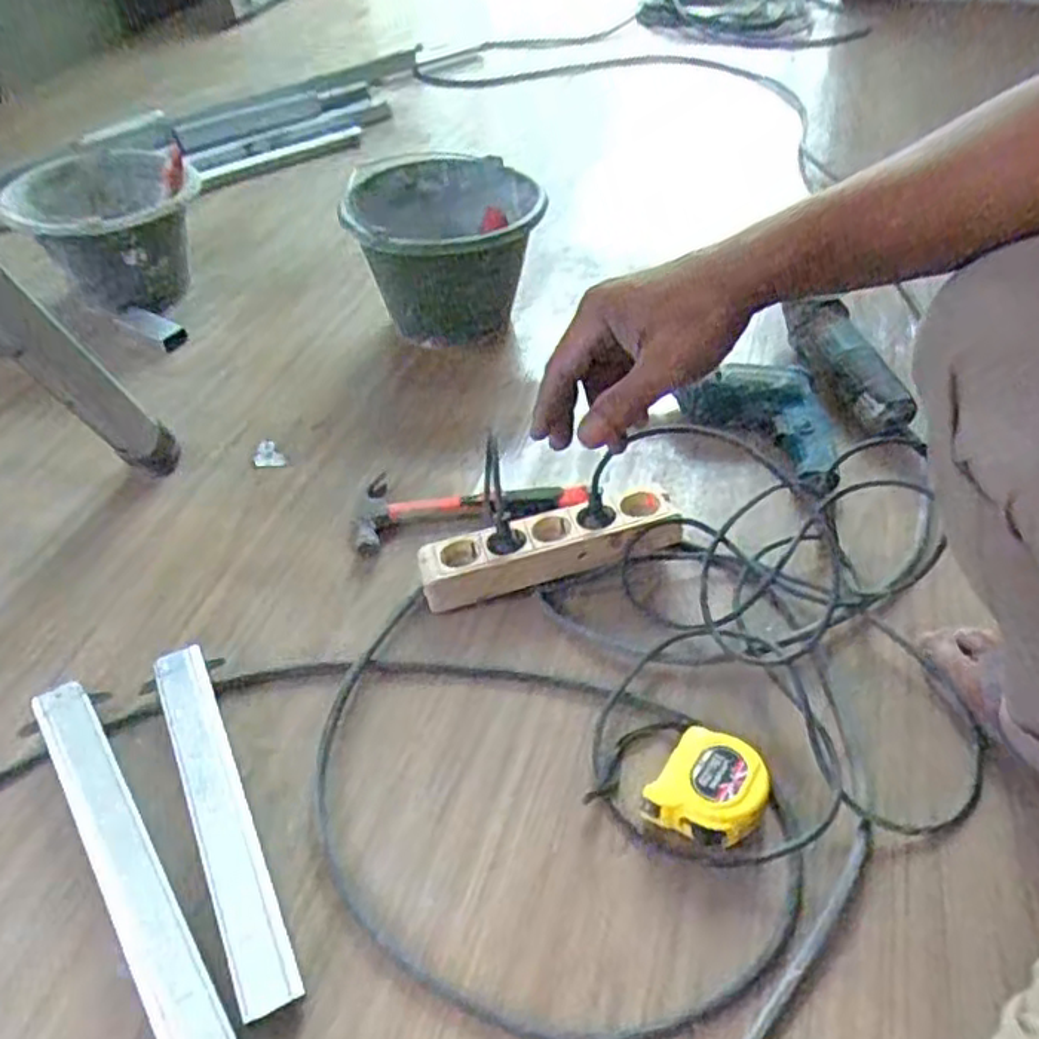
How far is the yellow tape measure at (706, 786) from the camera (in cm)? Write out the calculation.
Opposite edges: (647, 783), (759, 825)
True size ≈ 9.1 cm
Size in pixels = sqrt((759 - 647)^2 + (825 - 783)^2) = 120 px
Focal length ≈ 860 px
Distance from the camera = focal length * true size / size in pixels = 860 * 9.1 / 120 = 65.2 cm
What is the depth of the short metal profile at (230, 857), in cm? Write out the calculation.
Opposite edges: (183, 648), (275, 1012)
True size ≈ 28.6 cm
Size in pixels = sqrt((275 - 183)^2 + (1012 - 648)^2) = 375 px
Distance from the camera = focal length * true size / size in pixels = 860 * 28.6 / 375 = 65.6 cm
